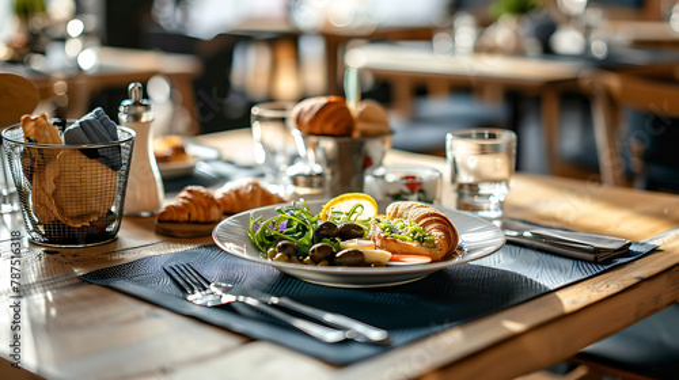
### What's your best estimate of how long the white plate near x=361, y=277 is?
Approx. 25.9 centimetres

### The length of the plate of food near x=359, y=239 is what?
Approx. 26.3 centimetres

